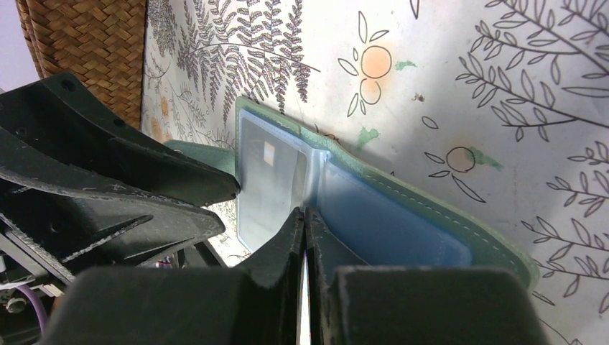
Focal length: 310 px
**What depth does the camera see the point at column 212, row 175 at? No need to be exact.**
~18 cm

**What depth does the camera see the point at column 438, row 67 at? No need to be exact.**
~9 cm

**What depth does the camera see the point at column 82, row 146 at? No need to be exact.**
~18 cm

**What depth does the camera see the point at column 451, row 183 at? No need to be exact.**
~10 cm

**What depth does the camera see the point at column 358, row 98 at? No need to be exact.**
~12 cm

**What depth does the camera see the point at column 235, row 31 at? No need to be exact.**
~17 cm

